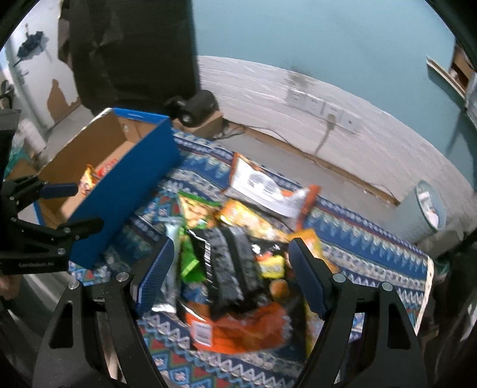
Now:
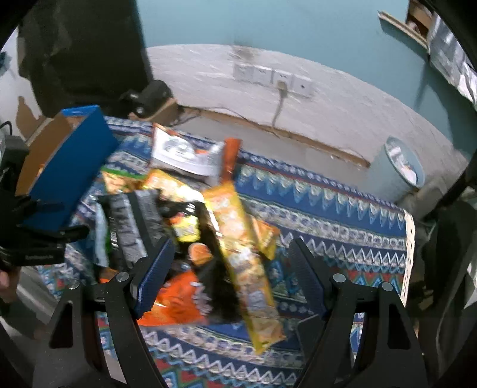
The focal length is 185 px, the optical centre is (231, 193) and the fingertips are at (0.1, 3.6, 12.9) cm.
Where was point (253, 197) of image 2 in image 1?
[320, 238]
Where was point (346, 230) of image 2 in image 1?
[384, 271]
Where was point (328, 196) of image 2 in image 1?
[376, 242]
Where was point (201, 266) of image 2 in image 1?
[278, 299]
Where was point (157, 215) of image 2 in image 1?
[251, 254]
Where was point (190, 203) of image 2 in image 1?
[275, 242]
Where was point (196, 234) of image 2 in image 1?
[280, 272]
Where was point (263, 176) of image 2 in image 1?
[329, 219]
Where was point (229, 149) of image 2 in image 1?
[310, 194]
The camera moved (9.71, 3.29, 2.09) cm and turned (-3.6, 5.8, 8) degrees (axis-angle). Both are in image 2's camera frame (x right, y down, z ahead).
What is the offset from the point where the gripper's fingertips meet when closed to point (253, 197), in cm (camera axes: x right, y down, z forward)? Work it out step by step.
In image 1: (320, 238)
Lens distortion: too large to triangulate
Estimated depth ≈ 28.5 cm
Right of the camera = (x − centre x) × depth / focal length = (253 − 231) × 28.5 / 185 = 3.4 cm
Down from the camera = (y − centre y) × depth / focal length = (197 − 193) × 28.5 / 185 = 0.6 cm
From the fingertips = (right, down, depth) − fingertips = (3.4, 0.6, 28.5) − (0.1, 3.6, 12.9) = (3.3, -3.0, 15.6) cm
Between the fingers? no
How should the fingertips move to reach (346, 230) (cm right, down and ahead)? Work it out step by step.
In image 1: (384, 271)
Lens distortion: too large to triangulate
Estimated depth ≈ 25.1 cm
Right of the camera ≈ 18.6 cm
Down from the camera ≈ 6.0 cm
From the fingertips = (right, down, depth) − fingertips = (18.6, 6.0, 25.1) − (0.1, 3.6, 12.9) = (18.5, 2.4, 12.2) cm
Between the fingers? no
